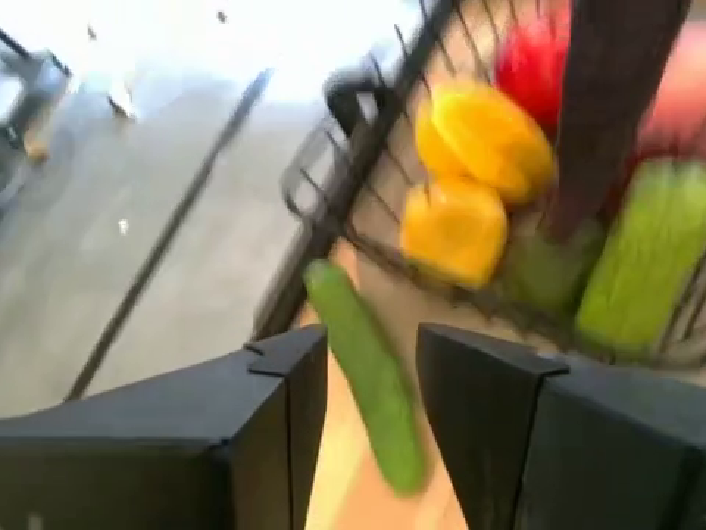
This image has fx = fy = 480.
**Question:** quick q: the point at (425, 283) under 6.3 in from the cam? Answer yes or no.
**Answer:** no

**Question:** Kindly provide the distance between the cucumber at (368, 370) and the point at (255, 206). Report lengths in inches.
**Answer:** About 54.0 in apart.

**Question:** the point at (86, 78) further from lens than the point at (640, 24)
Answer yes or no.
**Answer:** yes

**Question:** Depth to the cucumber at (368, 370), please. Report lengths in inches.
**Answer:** I'd estimate 12.3 in.

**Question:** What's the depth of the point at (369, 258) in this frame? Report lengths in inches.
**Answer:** 15.2 in, roughly.

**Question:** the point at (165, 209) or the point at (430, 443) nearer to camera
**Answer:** That would be the point at (430, 443).

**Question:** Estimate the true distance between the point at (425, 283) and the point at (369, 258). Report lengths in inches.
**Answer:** Somewhere around 2.2 in.

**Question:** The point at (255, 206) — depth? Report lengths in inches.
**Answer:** About 63.5 in.

